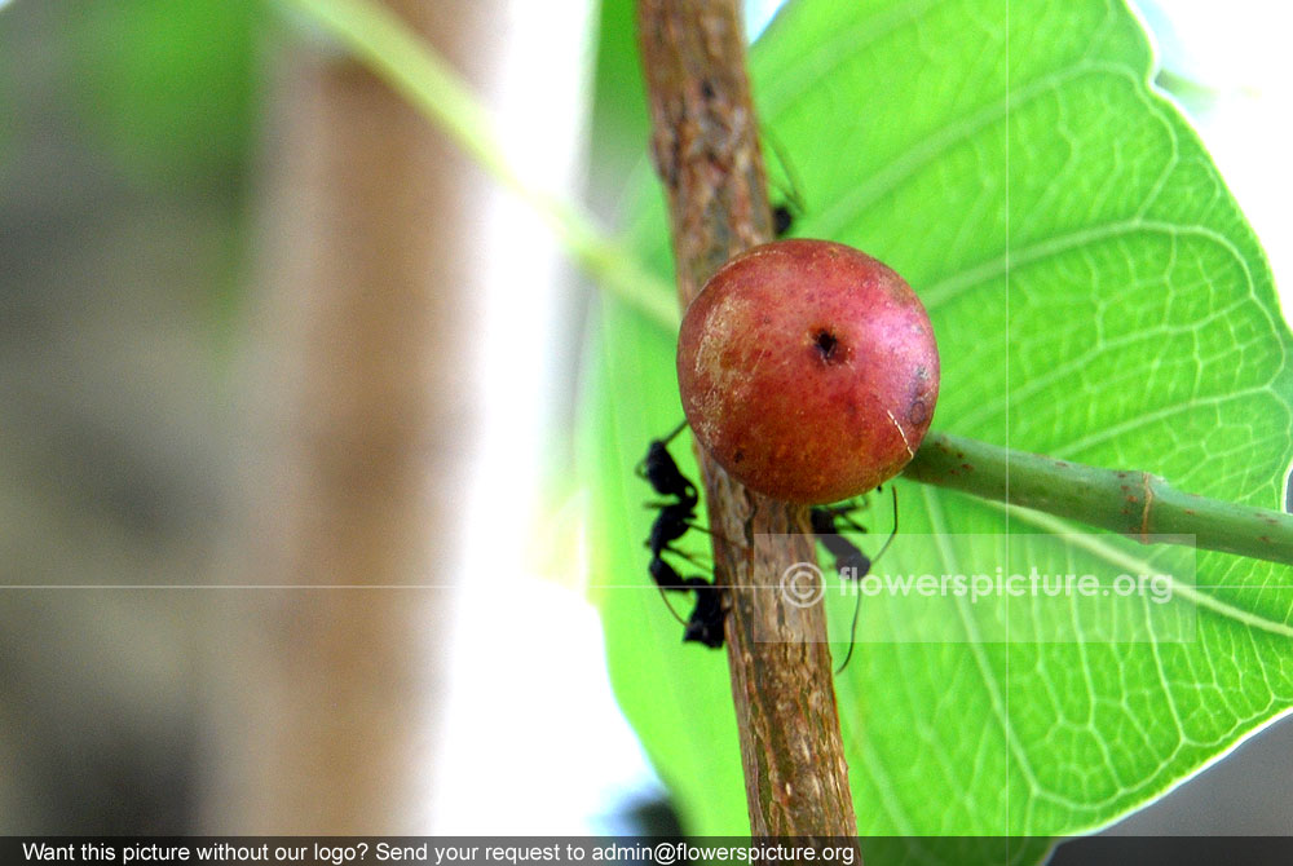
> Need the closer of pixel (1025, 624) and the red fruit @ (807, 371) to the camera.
The red fruit @ (807, 371).
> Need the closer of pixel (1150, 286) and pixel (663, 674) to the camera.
Pixel (1150, 286).
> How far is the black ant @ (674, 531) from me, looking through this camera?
Roughly 9.1 cm.
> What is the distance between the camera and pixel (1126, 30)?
Roughly 9.1 cm.
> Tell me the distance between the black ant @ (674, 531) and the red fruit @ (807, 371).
Roughly 2.5 cm.
